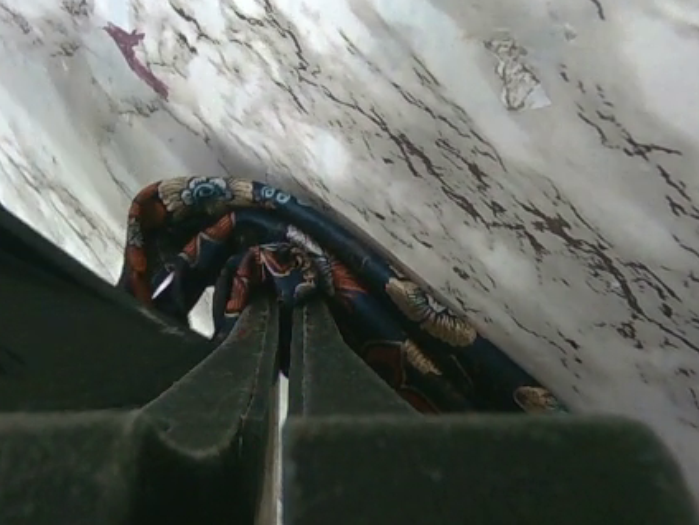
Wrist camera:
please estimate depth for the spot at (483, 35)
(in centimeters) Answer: 8.9 centimeters.
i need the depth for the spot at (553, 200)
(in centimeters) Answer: 9.5 centimeters.
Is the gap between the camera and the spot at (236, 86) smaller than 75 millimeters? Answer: No.
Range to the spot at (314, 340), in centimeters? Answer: 10.8 centimeters.
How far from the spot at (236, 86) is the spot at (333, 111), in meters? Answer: 0.030 meters.
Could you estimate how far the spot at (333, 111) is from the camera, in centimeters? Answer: 11.9 centimeters.
